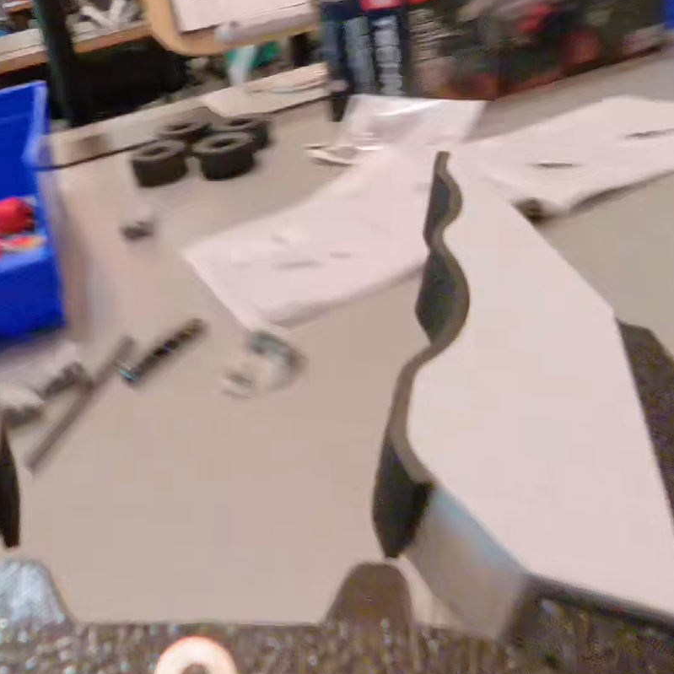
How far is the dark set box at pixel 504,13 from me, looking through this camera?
59.3 centimeters
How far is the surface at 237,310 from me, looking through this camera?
37.3 centimeters
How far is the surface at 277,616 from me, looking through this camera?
22.5 centimeters
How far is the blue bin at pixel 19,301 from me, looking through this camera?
36.0 centimeters
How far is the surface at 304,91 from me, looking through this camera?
75.0 centimeters
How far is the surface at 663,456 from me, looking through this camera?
8.3 centimeters
